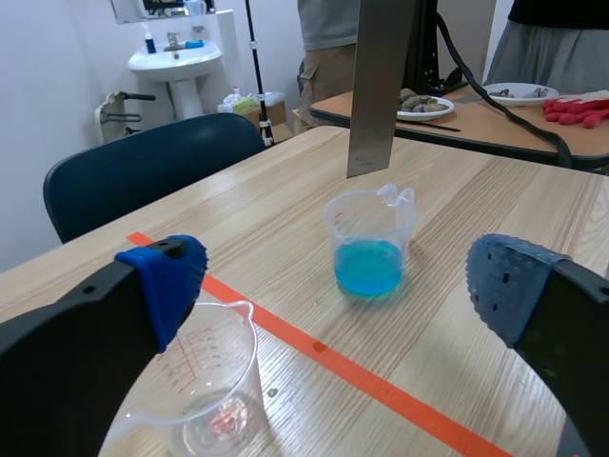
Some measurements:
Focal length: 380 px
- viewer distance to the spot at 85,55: 81.6in
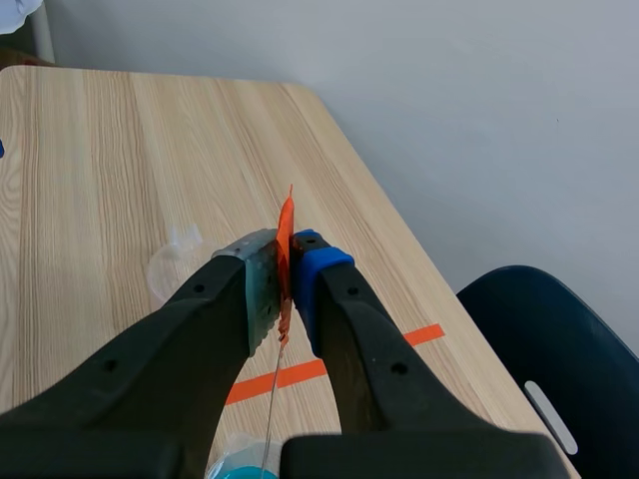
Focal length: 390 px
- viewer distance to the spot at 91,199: 21.1in
